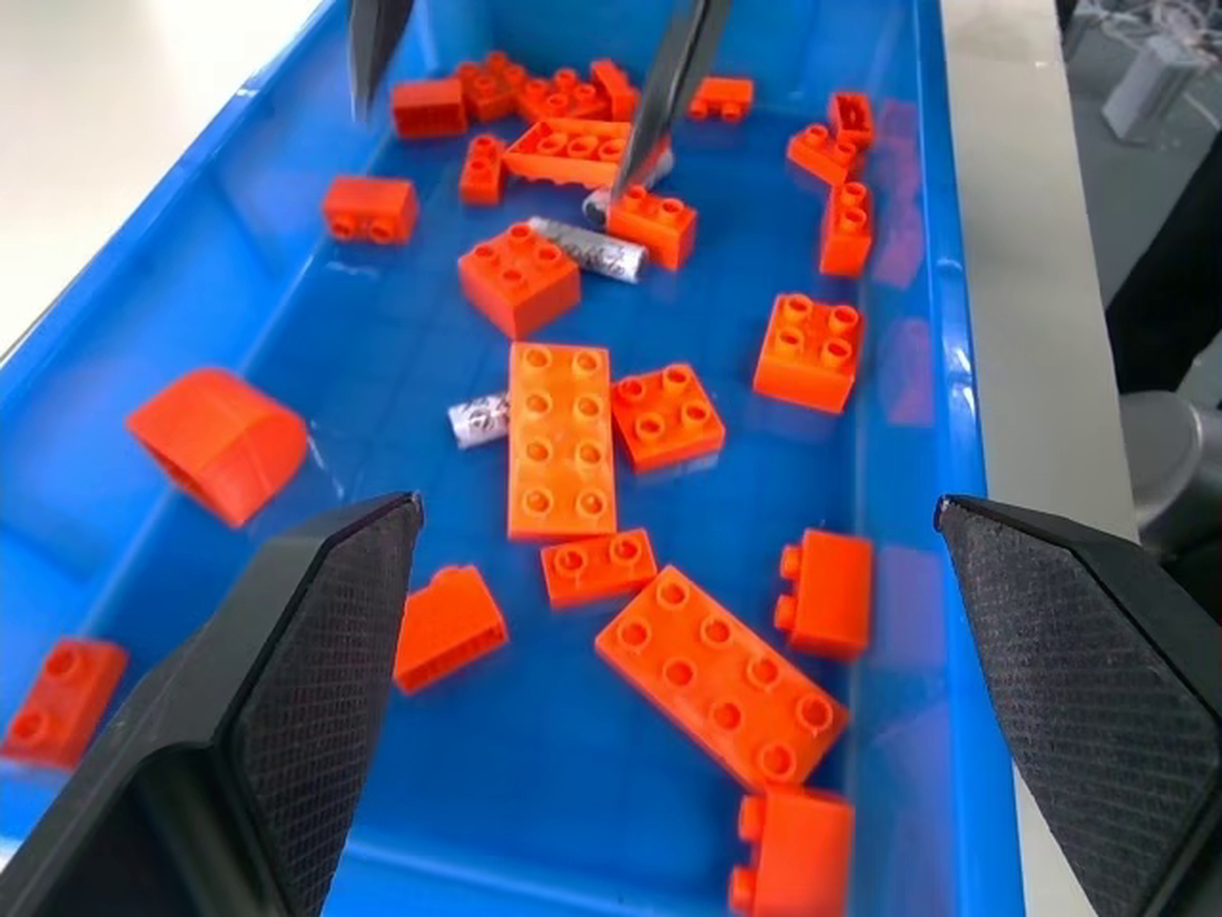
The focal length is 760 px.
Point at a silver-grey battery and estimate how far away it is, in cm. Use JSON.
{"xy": [617, 258], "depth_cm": 26.9}
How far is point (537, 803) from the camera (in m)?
0.178
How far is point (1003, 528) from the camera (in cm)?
8.6
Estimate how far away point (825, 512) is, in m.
0.223
